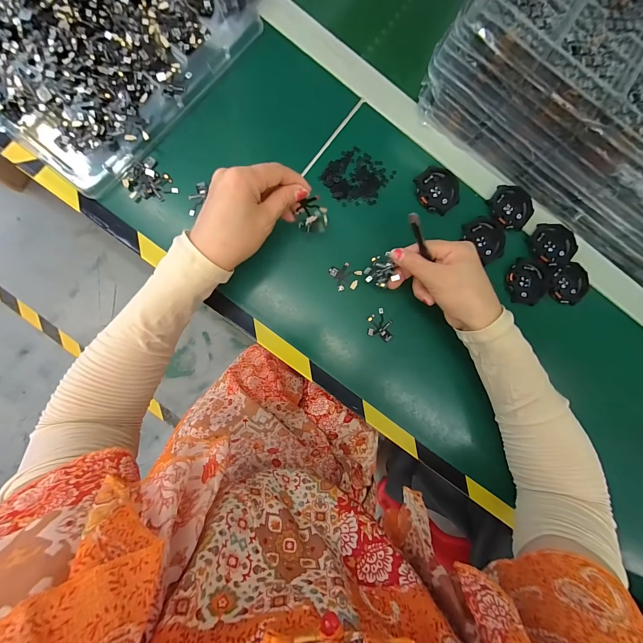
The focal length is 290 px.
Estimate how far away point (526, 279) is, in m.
0.346
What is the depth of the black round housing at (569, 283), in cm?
35.6
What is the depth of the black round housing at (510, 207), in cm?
35.3
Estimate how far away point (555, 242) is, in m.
0.345
